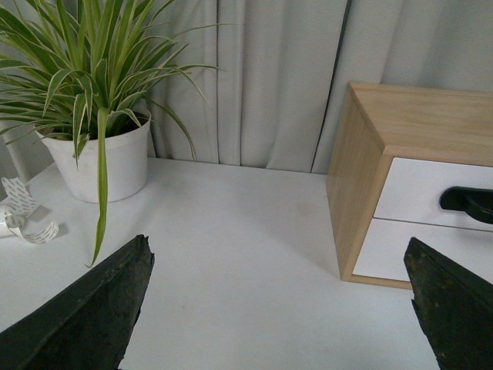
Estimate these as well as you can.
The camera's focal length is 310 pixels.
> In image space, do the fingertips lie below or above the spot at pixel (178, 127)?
below
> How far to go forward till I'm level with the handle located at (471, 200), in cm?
18.9 cm
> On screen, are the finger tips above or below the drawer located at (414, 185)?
below
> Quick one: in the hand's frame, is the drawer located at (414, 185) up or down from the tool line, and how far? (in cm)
down 9.2 cm
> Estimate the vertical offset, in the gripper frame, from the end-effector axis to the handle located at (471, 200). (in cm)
down 9.9 cm
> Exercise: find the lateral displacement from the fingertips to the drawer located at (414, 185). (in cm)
right 17.3 cm
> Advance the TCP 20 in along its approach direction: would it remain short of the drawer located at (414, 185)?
no
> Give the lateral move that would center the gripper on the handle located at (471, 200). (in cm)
right 22.4 cm
